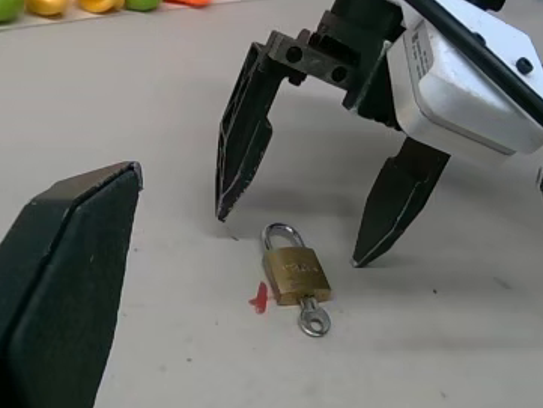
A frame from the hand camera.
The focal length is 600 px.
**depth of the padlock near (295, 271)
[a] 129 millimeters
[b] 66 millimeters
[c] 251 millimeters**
[c]

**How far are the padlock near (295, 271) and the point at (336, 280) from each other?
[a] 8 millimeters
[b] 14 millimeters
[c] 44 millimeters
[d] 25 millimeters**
[d]

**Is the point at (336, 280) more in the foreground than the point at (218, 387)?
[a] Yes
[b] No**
[b]

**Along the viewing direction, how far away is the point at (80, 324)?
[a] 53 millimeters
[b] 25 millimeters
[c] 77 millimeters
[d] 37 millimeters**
[c]

